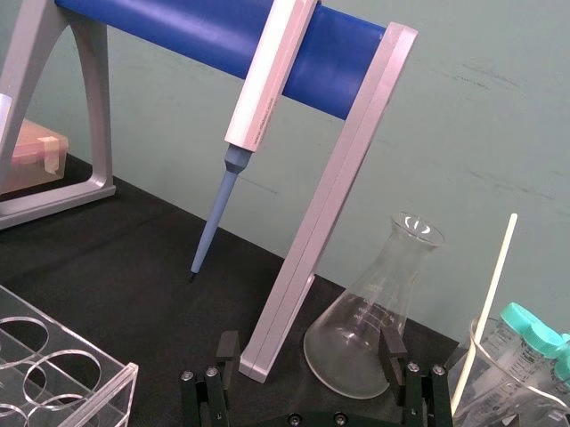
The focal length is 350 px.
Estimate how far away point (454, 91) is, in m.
0.551
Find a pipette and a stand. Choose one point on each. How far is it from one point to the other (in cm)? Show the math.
Pipette: at (268, 80), depth ≈ 22.6 cm
Stand: at (338, 178), depth ≈ 24.5 cm
Offset in the image plane ≈ 7.8 cm
Depth offset = 24.5 − 22.6 = 1.9 cm
Total distance = √(offset in the image plane² + depth offset²) = √(7.8² + 1.9²) = 8.0 cm
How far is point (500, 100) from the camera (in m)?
0.535
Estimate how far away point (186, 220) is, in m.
0.458
